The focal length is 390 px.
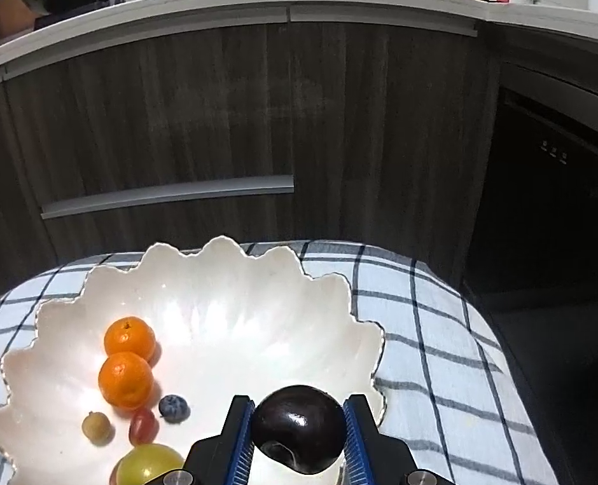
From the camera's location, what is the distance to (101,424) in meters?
0.238

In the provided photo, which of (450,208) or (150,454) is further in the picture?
(450,208)

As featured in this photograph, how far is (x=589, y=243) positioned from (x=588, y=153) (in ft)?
0.416

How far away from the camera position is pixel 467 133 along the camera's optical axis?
2.439ft

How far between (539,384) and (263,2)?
81.6cm

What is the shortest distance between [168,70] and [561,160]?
67.5cm

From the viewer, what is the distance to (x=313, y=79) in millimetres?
680

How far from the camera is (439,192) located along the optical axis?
815mm

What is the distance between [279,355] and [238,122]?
525 mm

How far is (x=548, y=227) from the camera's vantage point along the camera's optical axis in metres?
0.549

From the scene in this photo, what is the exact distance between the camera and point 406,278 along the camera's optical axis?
0.399 metres

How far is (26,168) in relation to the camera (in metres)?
0.705

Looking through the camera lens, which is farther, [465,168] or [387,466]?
[465,168]

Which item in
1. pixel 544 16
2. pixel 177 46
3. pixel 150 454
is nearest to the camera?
pixel 150 454

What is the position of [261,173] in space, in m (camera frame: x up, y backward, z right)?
(0.138, -0.776, -0.075)

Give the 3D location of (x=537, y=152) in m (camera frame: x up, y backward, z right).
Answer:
(0.163, -0.555, 0.392)

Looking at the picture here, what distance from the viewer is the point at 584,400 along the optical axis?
1.431 feet

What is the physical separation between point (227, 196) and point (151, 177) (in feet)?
0.536

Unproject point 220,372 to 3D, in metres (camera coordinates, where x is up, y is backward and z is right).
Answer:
(-0.106, -0.304, -0.065)

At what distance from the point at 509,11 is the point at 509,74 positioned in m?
0.127

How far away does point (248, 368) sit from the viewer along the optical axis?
1.009 ft

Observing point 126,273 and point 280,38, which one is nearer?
point 126,273

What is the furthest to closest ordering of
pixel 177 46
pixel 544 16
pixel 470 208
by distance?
pixel 470 208 > pixel 177 46 > pixel 544 16
